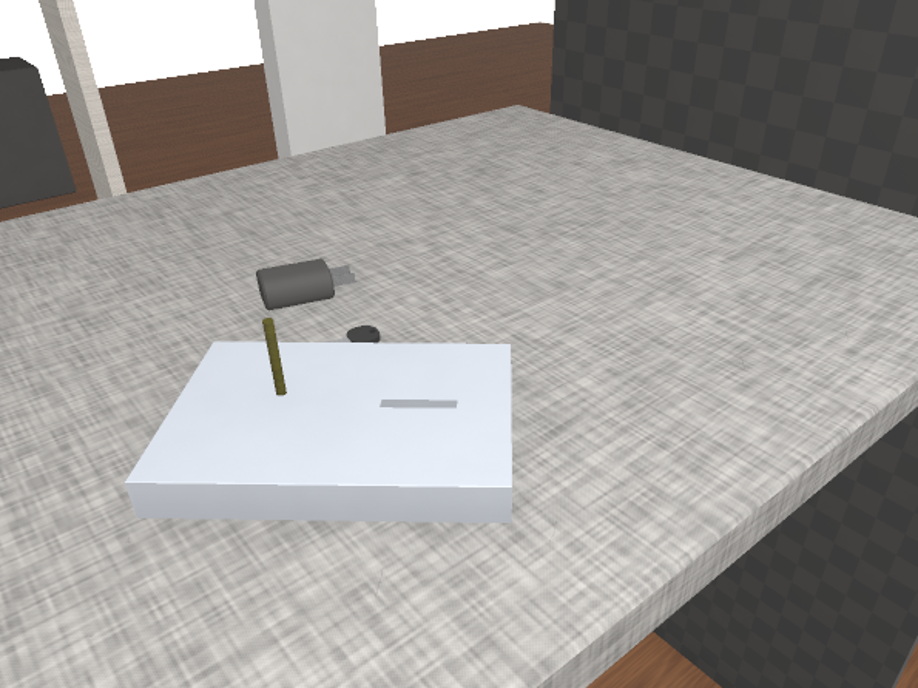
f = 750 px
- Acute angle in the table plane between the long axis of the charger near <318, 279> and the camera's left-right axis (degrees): 22°
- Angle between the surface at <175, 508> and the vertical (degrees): 0°
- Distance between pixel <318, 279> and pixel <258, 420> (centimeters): 14.8 cm
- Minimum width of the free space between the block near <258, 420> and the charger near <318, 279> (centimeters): 6.3 cm
